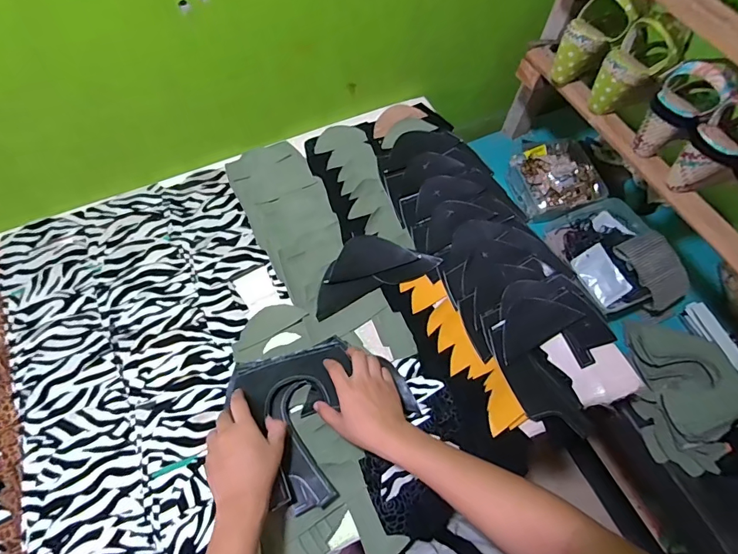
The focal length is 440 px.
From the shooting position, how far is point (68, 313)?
0.62 meters

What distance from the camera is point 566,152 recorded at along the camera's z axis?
92.9 cm

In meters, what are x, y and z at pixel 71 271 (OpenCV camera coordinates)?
(-0.433, -0.009, 0.649)

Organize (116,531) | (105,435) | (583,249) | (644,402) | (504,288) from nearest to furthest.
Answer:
(116,531) → (105,435) → (504,288) → (644,402) → (583,249)

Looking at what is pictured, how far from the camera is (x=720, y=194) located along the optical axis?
877mm

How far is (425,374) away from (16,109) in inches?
24.24

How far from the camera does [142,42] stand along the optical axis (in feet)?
1.80

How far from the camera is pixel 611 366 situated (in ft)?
2.07

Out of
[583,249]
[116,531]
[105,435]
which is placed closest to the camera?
[116,531]

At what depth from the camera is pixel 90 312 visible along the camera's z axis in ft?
2.03

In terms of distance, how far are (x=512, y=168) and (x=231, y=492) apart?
0.76m

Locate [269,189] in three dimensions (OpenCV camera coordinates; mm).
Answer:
(-163, -143, 725)

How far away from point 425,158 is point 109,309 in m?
0.55

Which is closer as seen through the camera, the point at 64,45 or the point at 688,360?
the point at 64,45

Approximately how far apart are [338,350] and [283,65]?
43.4 centimetres

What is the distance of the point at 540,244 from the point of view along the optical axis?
681 millimetres

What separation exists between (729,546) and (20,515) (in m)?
0.96

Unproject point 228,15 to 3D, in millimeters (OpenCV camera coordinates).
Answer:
(-181, -337, 570)

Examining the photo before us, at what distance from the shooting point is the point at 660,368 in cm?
74.1

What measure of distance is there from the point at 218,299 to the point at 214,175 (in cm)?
22.6

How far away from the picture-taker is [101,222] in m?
0.69

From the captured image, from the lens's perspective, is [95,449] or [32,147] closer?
[95,449]
